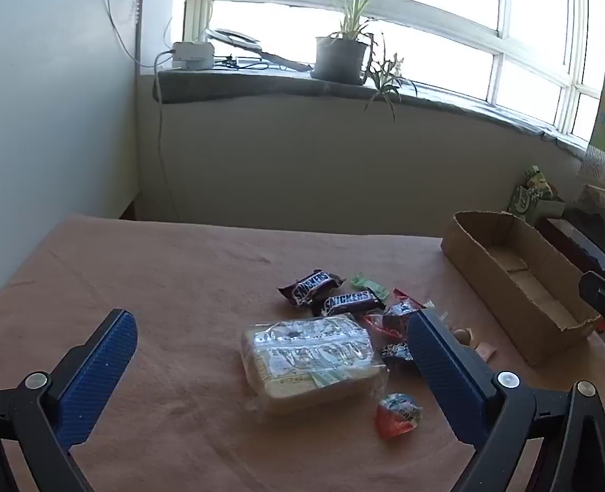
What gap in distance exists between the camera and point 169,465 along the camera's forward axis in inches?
7.16

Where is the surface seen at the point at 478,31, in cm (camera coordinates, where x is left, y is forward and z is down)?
(-98.9, 126.7, -110.8)

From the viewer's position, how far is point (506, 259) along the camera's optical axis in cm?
47.7

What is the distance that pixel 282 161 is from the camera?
80.6cm

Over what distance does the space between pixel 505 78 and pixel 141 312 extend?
2049 mm

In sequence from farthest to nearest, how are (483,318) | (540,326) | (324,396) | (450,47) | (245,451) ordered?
(450,47) → (483,318) → (540,326) → (324,396) → (245,451)

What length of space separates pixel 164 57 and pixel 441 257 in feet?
2.518

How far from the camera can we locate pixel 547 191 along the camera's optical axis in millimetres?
821

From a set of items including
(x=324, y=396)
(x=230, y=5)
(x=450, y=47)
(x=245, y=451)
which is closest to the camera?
(x=245, y=451)

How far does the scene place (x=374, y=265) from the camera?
1.425 feet

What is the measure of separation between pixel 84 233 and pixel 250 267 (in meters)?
0.257

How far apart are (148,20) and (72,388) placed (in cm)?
87.4

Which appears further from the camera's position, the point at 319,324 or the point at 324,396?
the point at 319,324

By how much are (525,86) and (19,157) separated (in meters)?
2.279

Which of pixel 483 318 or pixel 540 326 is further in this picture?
pixel 483 318

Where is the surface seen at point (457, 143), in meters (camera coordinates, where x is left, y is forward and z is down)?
(-0.459, 0.830, -0.285)

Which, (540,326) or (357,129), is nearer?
(540,326)

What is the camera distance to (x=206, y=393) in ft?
0.800

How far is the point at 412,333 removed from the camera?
106 mm

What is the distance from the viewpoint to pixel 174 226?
1.470 ft

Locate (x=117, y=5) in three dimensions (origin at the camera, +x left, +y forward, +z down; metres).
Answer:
(0.375, 0.447, -0.494)

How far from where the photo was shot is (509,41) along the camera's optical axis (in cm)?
129.2

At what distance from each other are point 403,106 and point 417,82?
0.871 meters
